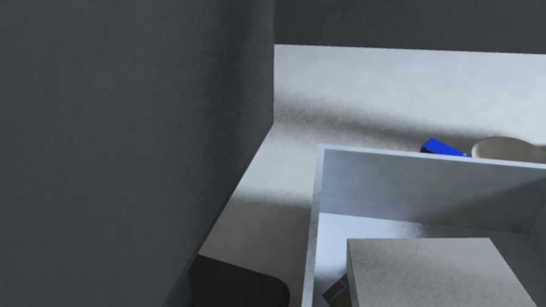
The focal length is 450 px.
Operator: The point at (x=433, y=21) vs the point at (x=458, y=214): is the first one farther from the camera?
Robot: yes
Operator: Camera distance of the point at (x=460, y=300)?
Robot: Relative to the camera, the point at (x=460, y=300) sits at a depth of 15.6 in.
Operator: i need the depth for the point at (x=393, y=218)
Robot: The estimated depth of the point at (x=393, y=218) from the camera is 24.7 in.
